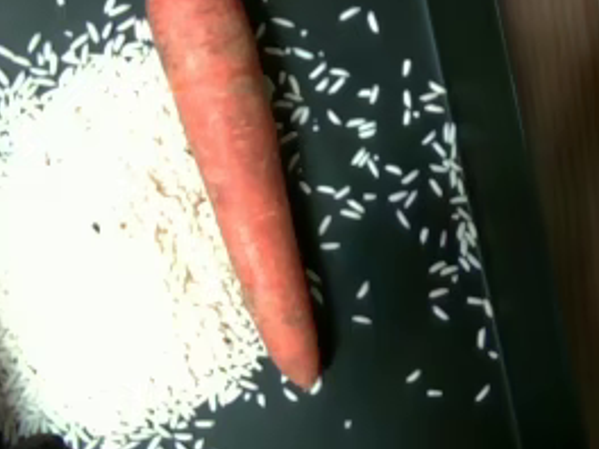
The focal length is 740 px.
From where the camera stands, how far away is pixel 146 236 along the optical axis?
247mm

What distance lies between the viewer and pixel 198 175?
246mm

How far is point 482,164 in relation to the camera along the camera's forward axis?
245 millimetres

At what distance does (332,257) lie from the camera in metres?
0.253

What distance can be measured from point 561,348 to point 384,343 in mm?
61

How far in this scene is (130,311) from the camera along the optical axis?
0.816 feet

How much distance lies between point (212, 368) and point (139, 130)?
81 millimetres

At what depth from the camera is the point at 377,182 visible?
9.93 inches

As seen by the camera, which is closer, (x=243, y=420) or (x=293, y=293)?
(x=293, y=293)

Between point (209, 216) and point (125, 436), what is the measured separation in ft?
0.252

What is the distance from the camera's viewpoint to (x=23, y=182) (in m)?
0.243

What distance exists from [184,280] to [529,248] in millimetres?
113

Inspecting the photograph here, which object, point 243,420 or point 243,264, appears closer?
point 243,264

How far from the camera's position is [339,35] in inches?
9.73

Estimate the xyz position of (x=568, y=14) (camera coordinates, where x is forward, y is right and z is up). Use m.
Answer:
(0.255, 0.097, 0.076)

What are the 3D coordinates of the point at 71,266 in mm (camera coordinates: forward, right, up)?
(246, -70, -13)

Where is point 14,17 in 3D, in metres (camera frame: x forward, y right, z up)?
(0.239, -0.086, 0.064)

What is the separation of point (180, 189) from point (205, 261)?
2.5 centimetres

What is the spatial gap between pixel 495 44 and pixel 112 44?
120mm

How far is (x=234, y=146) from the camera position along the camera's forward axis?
225mm
